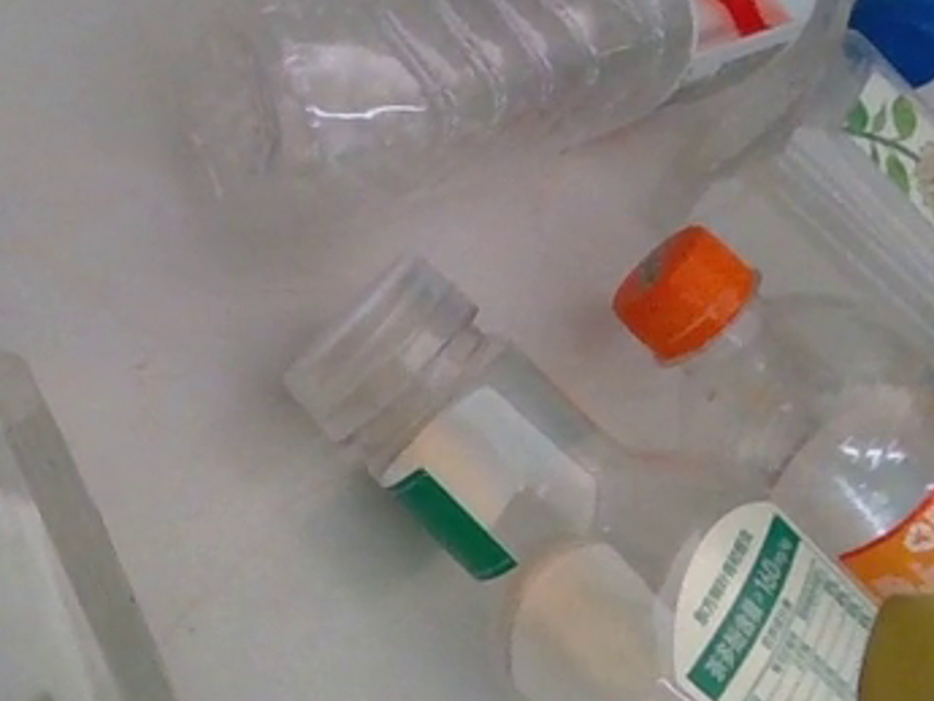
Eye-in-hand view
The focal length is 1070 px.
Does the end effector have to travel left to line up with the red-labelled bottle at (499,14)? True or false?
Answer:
false
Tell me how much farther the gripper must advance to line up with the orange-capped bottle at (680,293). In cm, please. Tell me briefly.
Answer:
Something like 14.4 cm.
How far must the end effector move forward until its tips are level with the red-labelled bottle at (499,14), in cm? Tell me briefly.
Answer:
15.2 cm or so.
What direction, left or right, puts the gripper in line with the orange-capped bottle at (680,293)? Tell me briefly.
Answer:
Right for the orange-capped bottle at (680,293).
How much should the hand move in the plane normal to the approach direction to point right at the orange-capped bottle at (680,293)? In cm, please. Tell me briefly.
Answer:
Go 7.5 cm right and 3.9 cm down.
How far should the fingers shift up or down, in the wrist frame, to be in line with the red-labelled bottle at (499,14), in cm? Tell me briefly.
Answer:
2.2 cm up.
